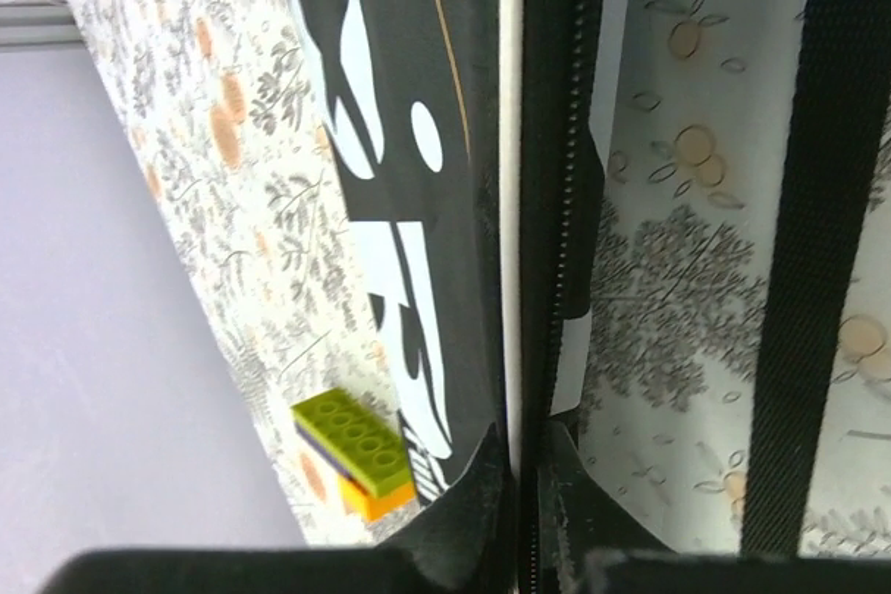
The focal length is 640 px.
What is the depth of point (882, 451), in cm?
14.7
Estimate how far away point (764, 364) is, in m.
0.163
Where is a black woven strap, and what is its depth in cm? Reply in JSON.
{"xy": [796, 385], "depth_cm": 15.8}
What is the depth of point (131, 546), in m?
0.624
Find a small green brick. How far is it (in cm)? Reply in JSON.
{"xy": [345, 429], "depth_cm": 36.2}
